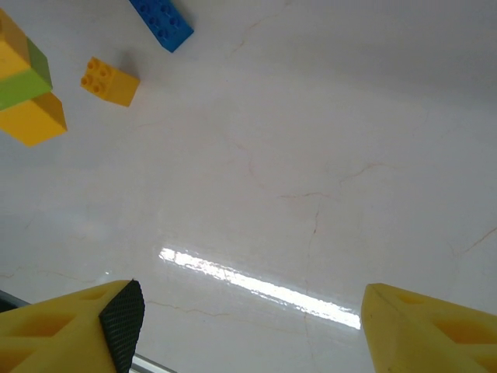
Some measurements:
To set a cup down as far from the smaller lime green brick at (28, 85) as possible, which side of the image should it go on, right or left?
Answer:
Right
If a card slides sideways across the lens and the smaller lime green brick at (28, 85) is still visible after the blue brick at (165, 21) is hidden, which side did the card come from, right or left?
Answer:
Right
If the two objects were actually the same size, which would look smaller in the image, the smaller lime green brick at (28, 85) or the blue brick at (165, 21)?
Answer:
The blue brick
